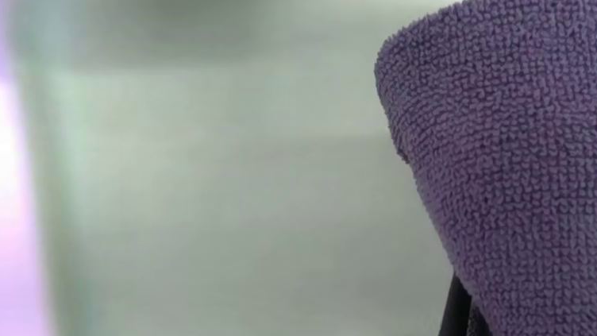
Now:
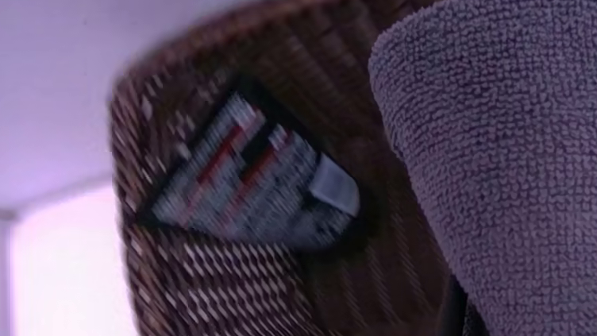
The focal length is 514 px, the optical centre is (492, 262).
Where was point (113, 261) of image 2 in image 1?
out of view
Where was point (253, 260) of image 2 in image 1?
out of view
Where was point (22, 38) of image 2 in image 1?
out of view
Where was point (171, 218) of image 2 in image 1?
out of view
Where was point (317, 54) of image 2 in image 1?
out of view
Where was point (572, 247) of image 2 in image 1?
moved
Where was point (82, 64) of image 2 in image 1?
out of view
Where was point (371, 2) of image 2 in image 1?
out of view
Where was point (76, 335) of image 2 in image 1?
out of view
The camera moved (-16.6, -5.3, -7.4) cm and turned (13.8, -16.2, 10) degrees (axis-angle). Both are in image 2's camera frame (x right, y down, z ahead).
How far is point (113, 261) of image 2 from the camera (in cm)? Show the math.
Match in image 1: out of view, so can't triangulate
Depth ≈ 38.0 cm
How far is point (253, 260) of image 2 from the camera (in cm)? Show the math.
Match in image 1: out of view, so can't triangulate
Depth ≈ 29.6 cm
